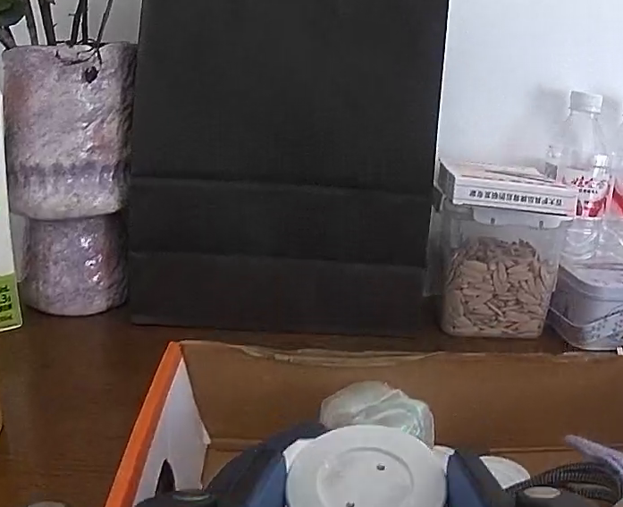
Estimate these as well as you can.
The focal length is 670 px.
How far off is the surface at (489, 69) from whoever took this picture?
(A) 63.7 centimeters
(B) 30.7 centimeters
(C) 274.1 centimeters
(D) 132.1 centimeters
A
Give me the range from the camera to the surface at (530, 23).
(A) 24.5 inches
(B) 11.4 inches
A
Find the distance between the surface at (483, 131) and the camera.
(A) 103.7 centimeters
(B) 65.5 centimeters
B
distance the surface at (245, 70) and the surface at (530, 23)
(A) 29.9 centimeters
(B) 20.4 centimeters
A
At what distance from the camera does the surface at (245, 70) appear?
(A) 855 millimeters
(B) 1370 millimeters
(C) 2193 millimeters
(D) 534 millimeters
D
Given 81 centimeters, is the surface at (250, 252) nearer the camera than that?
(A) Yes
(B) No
A
